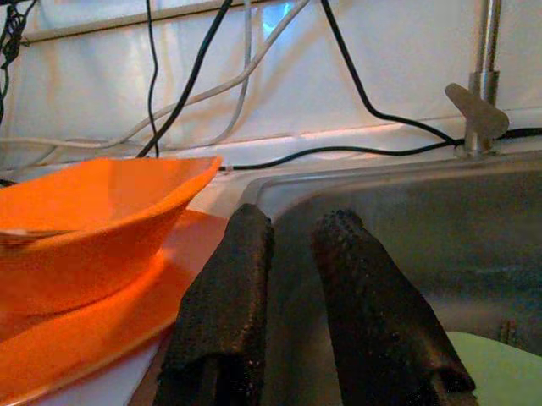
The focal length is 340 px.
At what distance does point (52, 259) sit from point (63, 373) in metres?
0.046

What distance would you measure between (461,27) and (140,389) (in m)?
0.446

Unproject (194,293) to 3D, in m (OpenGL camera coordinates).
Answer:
(-0.015, -0.018, -0.065)

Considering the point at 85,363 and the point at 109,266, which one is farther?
the point at 109,266

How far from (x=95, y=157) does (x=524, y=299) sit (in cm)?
54.5

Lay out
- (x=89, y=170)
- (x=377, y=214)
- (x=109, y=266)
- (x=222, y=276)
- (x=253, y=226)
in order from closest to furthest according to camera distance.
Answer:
(x=222, y=276), (x=253, y=226), (x=109, y=266), (x=89, y=170), (x=377, y=214)

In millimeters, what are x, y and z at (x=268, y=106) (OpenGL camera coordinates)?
(-3, 117, -426)

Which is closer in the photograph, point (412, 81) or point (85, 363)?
point (85, 363)

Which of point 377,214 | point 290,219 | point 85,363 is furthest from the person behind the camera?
point 377,214

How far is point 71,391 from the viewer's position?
0.431ft

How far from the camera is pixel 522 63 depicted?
39.0 centimetres

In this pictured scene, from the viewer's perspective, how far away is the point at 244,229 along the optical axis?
0.280 feet

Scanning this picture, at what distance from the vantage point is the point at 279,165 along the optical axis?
43.3 cm

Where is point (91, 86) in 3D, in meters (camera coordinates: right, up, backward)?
(-0.235, 0.146, -0.437)

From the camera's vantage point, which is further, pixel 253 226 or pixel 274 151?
pixel 274 151

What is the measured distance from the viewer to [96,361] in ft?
0.452

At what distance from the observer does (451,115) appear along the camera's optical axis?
41.0 cm

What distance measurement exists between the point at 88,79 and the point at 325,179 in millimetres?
333

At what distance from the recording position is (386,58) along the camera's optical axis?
1.286 ft

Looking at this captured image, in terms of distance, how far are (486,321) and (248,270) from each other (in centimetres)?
38.8

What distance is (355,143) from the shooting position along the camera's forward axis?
422 millimetres

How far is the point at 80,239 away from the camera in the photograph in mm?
134

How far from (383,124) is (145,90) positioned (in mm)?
304
